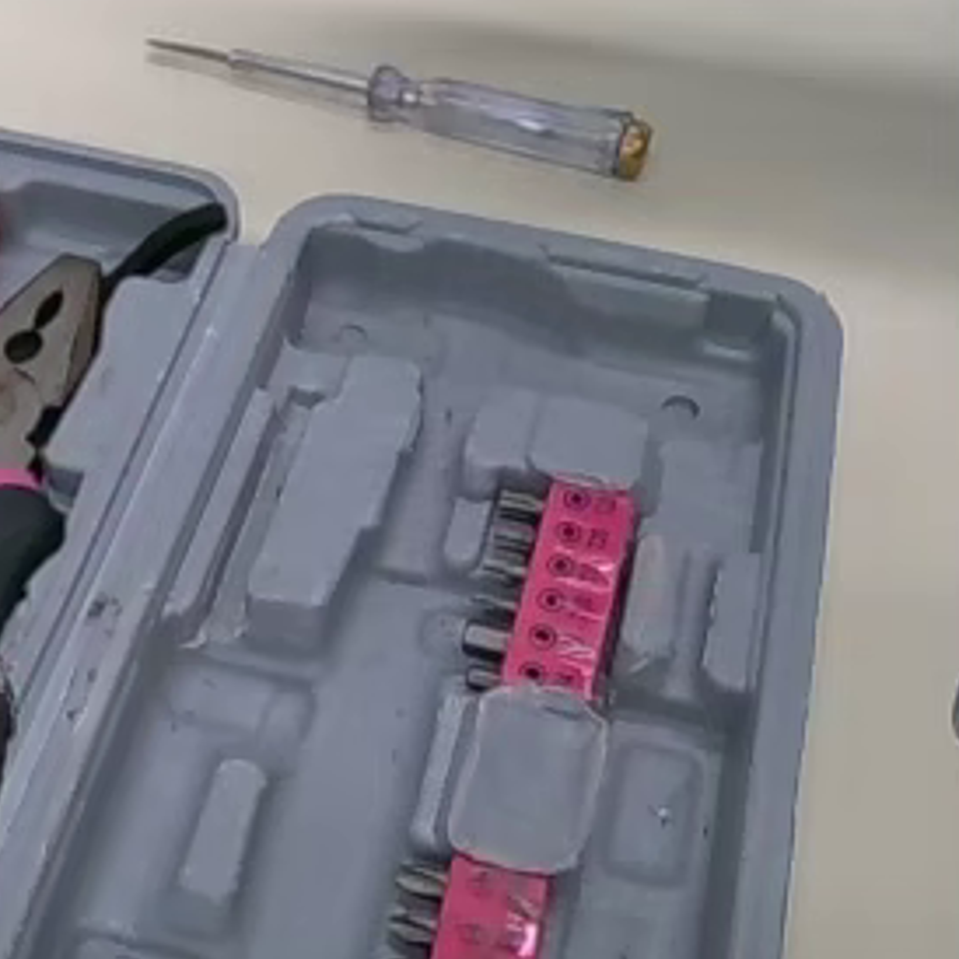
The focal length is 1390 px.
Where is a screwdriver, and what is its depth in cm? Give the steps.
Position in the image: (596, 141)
Endpoints: (152, 40), (644, 150)
Apparent span = sqrt((644 - 152)^2 + (150 - 40)^2) = 504 px
Physical span ≈ 12.9 cm
Depth = focal length * physical span / apparent span = 1390 * 12.9 / 504 = 35.6 cm
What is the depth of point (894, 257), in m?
0.316
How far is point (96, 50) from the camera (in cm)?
35.4
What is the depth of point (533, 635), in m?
0.239
